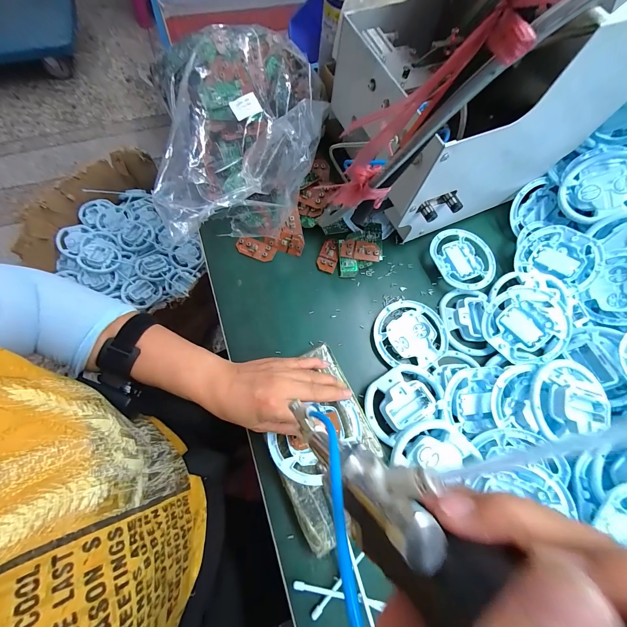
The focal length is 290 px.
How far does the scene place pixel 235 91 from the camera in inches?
16.20

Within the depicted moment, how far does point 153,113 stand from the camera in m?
1.444

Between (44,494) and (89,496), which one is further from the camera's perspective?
(89,496)

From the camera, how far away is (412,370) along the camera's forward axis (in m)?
0.388

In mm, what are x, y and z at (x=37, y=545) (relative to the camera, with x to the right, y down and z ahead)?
(-155, 130, 162)

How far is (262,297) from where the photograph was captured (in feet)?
1.387

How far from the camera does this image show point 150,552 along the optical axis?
227 millimetres

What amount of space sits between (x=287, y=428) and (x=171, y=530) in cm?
14.2

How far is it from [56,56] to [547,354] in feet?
7.330

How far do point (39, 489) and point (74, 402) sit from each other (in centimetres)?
6.0

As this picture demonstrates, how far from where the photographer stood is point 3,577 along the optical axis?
0.147 m

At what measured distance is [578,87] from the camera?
0.943 feet

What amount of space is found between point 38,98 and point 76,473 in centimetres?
203.9

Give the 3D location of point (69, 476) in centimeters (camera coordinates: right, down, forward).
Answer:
(-15.7, 10.5, 18.5)

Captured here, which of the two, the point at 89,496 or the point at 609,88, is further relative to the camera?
the point at 609,88

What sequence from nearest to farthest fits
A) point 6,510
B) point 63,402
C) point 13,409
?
point 6,510
point 13,409
point 63,402

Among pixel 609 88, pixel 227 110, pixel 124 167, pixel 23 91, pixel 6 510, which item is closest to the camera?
pixel 6 510

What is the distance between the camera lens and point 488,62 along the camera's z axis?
136 millimetres

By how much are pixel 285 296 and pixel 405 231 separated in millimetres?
207

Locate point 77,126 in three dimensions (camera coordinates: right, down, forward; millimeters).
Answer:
(-1146, -910, 1403)

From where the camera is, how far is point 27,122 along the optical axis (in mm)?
1383

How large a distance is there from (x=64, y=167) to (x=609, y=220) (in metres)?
1.942
